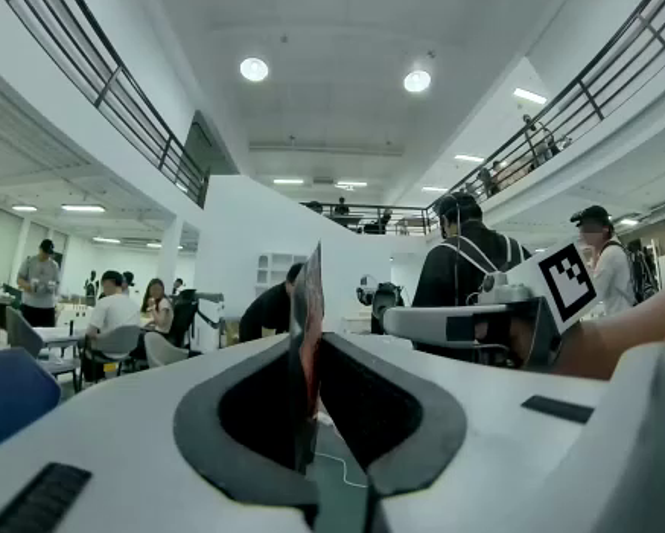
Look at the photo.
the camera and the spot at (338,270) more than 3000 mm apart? Yes.
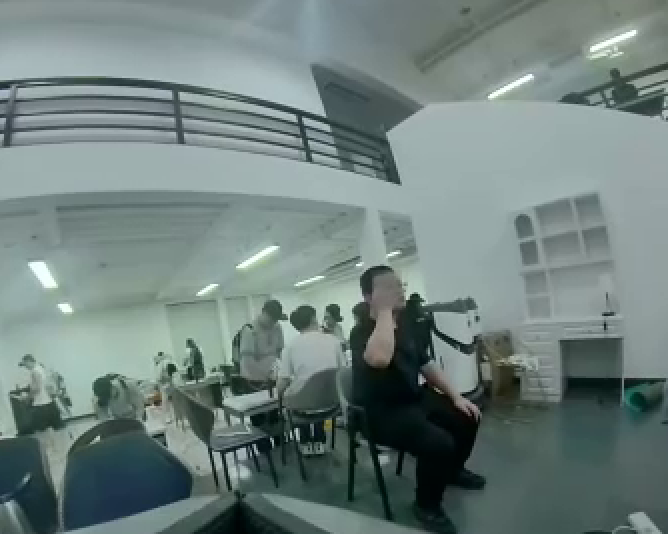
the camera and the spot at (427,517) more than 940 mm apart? Yes.
